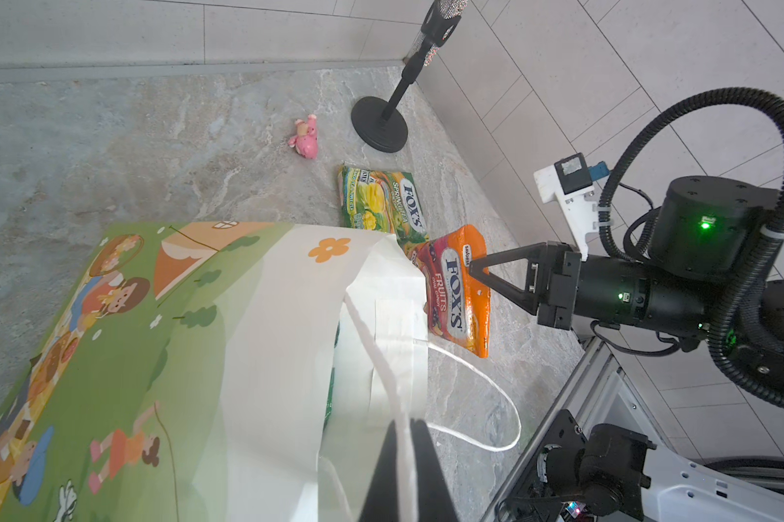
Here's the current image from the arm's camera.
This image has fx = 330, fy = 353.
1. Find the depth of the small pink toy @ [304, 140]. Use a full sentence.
From the viewpoint of this photo, the small pink toy @ [304, 140] is 507 mm away.
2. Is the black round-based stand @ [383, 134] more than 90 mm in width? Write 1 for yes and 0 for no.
1
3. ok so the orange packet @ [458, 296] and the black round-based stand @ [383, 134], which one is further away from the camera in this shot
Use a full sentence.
Looking at the orange packet @ [458, 296] and the black round-based stand @ [383, 134], the one further back is the black round-based stand.
